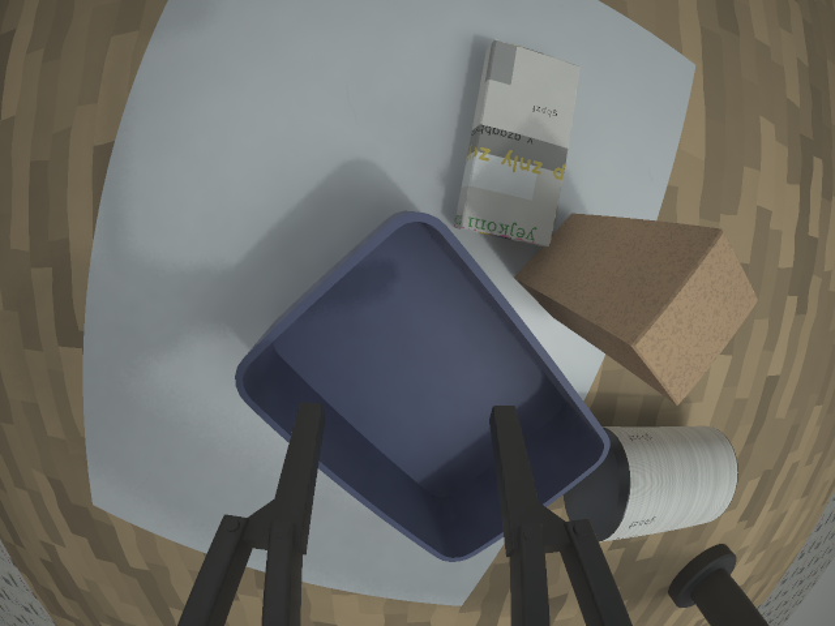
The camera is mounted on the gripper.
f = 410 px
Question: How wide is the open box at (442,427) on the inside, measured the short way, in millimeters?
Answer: 106

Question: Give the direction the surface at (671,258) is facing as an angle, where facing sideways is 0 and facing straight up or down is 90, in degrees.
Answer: 0

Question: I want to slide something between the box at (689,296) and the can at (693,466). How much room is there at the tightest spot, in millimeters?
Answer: 71

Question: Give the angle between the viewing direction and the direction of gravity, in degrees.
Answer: 16

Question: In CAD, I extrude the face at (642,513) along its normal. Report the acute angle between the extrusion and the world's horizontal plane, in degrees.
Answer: 84

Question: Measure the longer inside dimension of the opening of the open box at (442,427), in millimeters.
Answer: 154

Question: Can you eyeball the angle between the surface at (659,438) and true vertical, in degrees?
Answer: 7

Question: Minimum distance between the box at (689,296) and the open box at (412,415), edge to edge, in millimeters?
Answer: 16

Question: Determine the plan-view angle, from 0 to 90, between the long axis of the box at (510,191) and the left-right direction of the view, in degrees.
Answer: 80

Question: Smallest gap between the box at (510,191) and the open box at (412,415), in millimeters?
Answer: 8

